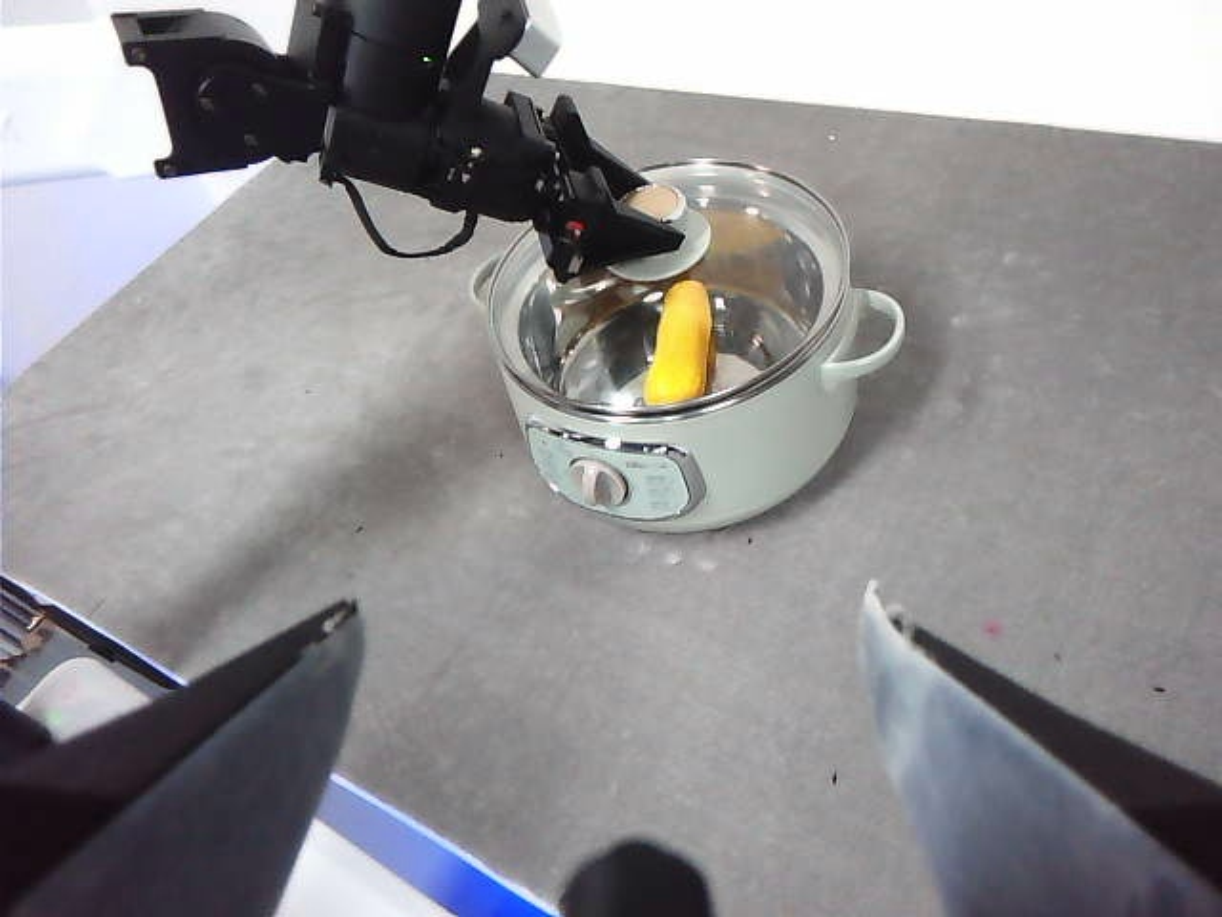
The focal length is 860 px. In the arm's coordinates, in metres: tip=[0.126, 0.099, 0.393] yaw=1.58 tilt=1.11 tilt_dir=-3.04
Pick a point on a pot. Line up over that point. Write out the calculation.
Pot: pixel (686, 430)
Spot straight below the gripper: below the picture
Gap right in the picture ≈ -0.007 m
Gap up in the picture ≈ 0.273 m
Picture right, in the arm's axes = (cos(yaw), sin(yaw)) = (cos(1.58), sin(1.58)) = (-0.009, 1.000)
Picture up, in the arm's axes = (-sin(yaw), cos(yaw)) = (-1.000, -0.009)
Move = gap right × picture right + gap up × picture up = -0.007 × (-0.009, 1.000) + 0.273 × (-1.000, -0.009) = (-0.273, -0.009) m
Target = tip + move = (0.126, 0.099) + (-0.273, -0.009) = (-0.147, 0.090) m
Distance to move = √((-0.273)² + (-0.009)²) = 0.273 m
Lined up before the move (within 0.02 m)? 0.273 ≥ 0.02, so no
